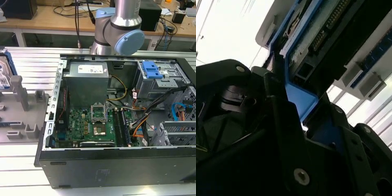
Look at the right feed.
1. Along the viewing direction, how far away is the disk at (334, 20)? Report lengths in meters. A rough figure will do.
0.10 m
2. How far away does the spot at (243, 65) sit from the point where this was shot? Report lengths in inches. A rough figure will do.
4 in
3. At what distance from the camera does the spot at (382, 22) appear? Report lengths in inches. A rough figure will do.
11 in
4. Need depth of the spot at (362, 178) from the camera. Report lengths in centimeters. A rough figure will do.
8 cm
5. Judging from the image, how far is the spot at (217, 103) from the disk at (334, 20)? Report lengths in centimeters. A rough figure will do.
7 cm
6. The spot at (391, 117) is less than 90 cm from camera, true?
yes
